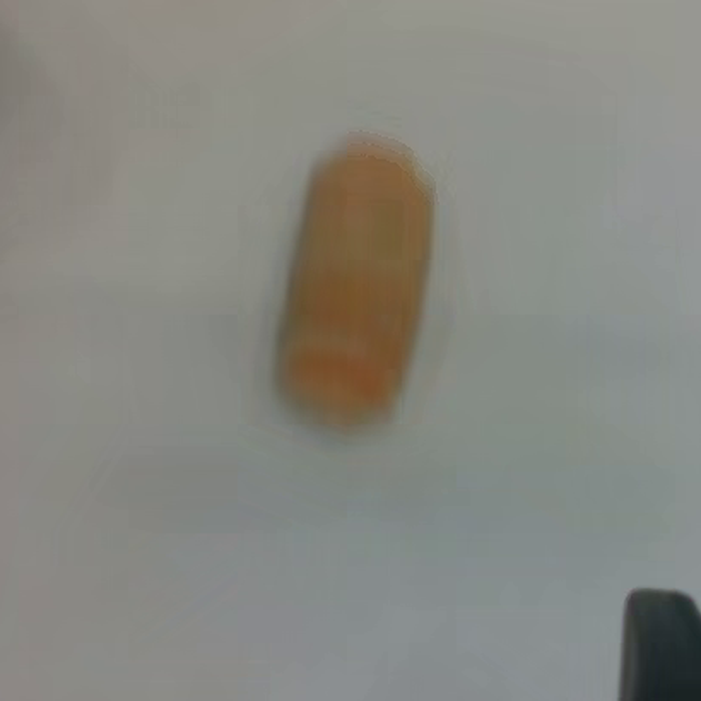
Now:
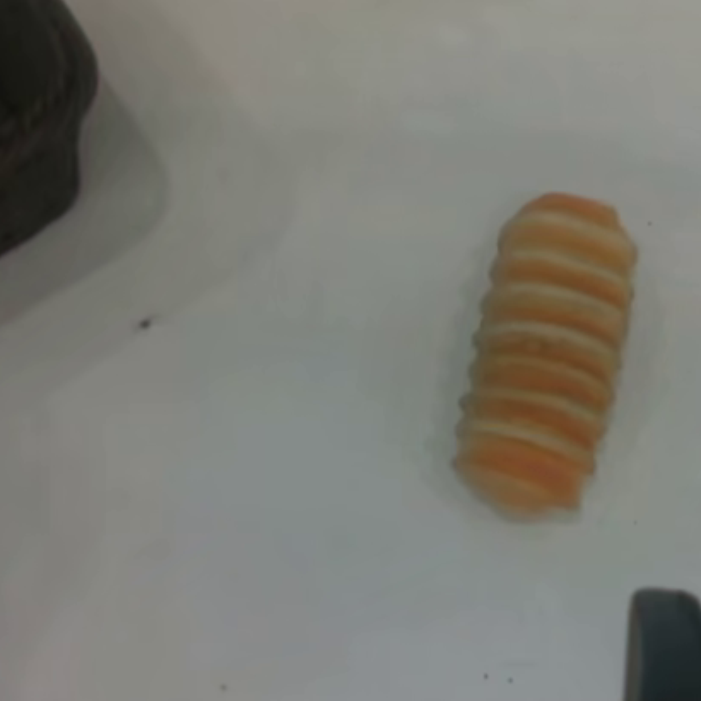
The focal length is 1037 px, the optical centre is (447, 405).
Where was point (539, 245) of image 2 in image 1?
[346, 185]
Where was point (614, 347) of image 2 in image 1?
[418, 272]
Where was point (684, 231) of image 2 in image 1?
[477, 190]
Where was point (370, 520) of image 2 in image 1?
[196, 441]
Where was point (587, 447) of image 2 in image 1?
[396, 358]
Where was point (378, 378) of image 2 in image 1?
[201, 318]
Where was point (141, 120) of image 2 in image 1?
out of view
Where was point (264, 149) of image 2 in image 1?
[84, 124]
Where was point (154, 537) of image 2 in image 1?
out of view
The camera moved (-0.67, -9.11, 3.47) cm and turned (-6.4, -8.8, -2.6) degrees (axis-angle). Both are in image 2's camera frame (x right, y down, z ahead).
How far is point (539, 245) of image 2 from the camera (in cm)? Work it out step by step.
Match in image 1: (346, 185)
Lens distortion: small
Without the rotation = (346, 185) rotated by (6.4, 8.8, 2.6) degrees = (518, 60)
Parallax in y = 60 − 245 = -185 px
Pixels from centre = 60 − 405 = -345 px
Depth = (focal length × move down − pixels from centre × move ahead) / parallax = (1037 × (-9.11) − (-345) × 3.47) / (-185) = (-9447.07 − (-1197.15)) / (-185) = -8249.92 / (-185) = 44.6 cm
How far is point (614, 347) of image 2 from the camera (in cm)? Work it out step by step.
Match in image 1: (418, 272)
Lens distortion: small
Without the rotation = (418, 272) rotated by (6.4, 8.8, 2.6) degrees = (588, 153)
Parallax in y = 153 − 347 = -194 px
Pixels from centre = 153 − 405 = -252 px
Depth = (focal length × move down − pixels from centre × move ahead) / parallax = (1037 × (-9.11) − (-252) × 3.47) / (-194) = (-9447.07 − (-874.44)) / (-194) = -8572.63 / (-194) = 44.2 cm
